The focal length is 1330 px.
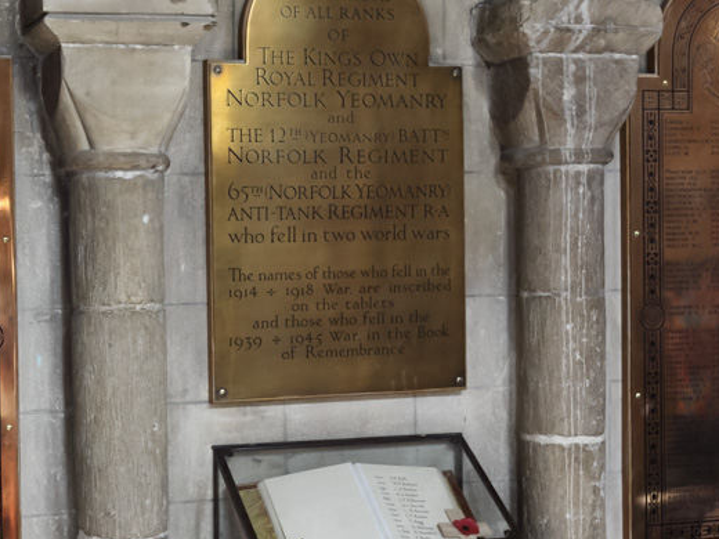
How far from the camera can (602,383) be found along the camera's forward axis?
12.4 feet

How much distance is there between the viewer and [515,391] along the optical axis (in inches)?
154

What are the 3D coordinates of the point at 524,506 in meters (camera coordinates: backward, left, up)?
(-3.83, -0.47, -0.68)

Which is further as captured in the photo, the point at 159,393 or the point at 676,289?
the point at 676,289

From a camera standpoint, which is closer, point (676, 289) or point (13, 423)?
point (13, 423)

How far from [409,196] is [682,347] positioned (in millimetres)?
972

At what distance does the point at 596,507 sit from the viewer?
3.77 m

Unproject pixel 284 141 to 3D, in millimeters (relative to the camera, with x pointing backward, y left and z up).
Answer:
(-3611, 206, 349)

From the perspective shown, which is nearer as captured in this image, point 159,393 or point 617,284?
point 159,393

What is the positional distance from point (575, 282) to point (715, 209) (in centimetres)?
61

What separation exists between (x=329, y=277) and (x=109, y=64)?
34.6 inches

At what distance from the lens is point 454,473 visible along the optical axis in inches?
150

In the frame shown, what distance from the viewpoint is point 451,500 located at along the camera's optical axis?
143 inches

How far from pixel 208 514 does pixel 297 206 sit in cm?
88

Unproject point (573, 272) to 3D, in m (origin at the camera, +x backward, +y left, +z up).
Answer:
(-3.72, -0.59, -0.01)

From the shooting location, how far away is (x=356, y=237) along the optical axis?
370 cm

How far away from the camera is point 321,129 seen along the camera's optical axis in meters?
3.65

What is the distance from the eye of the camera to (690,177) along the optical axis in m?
4.03

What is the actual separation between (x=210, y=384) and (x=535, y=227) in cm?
101

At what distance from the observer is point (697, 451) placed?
13.3 ft

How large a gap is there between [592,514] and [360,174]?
115cm
